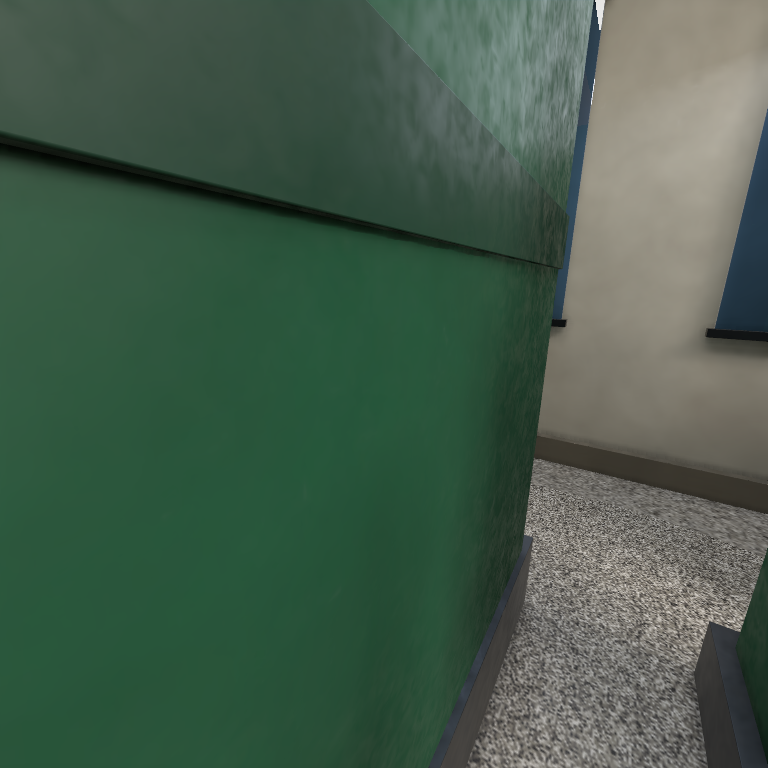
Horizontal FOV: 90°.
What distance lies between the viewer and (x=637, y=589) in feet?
5.370

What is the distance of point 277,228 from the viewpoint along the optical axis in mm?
251

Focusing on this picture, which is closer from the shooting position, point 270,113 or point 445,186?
point 270,113

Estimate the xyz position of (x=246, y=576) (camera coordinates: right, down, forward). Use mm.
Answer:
(-99, 139, 276)

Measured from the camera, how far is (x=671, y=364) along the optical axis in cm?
236.0

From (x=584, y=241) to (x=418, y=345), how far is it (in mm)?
2536

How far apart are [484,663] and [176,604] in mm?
1071

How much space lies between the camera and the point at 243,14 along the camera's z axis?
0.200 meters

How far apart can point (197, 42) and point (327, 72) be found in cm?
9.8

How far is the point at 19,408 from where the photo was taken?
0.156m

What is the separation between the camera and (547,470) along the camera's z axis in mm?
2671

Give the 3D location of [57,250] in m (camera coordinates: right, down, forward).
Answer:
(-0.135, -0.055, 0.158)

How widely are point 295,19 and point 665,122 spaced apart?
2812 mm

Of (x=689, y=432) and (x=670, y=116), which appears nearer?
(x=670, y=116)

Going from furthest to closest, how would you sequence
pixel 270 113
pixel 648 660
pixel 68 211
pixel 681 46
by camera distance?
pixel 681 46, pixel 648 660, pixel 270 113, pixel 68 211

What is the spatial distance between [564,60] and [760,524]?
101.41 inches

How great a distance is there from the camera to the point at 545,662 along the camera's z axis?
131.3cm

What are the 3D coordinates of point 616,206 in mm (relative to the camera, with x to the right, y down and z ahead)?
(1426, -1088, 2343)

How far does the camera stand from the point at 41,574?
0.561ft

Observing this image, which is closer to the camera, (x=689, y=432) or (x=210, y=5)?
(x=210, y=5)

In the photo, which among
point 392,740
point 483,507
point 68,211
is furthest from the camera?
point 483,507

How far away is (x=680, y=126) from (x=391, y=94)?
270.5 cm

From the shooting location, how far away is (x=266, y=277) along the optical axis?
0.250 m
